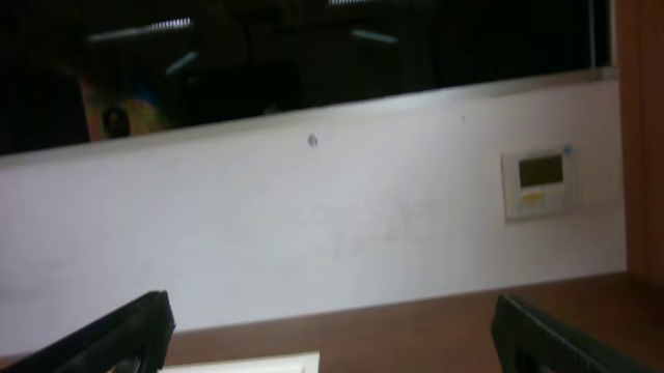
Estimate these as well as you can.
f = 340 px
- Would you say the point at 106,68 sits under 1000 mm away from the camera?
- yes
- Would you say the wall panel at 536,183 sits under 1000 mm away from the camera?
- yes
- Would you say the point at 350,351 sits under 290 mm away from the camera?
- no
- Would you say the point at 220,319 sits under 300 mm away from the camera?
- no
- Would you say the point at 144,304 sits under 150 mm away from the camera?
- yes
